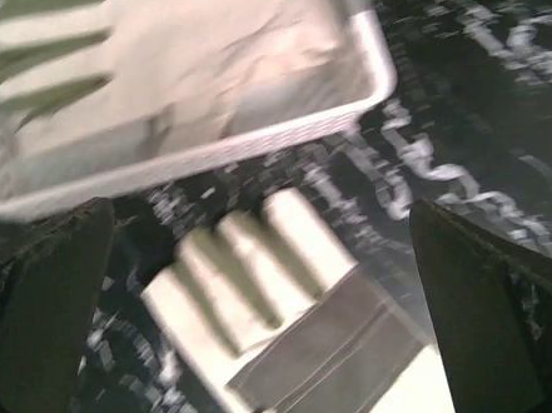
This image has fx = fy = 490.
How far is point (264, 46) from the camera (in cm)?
35.0
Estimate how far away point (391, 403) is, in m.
0.344
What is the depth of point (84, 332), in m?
0.128
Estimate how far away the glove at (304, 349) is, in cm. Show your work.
True size: about 14.5 cm
Endpoints: (218, 400), (391, 299)
Apparent size = sqrt((391 - 218)^2 + (400 - 299)^2) = 200 px
Depth = focal length * true size / apparent size = 490 * 14.5 / 200 = 35.5 cm
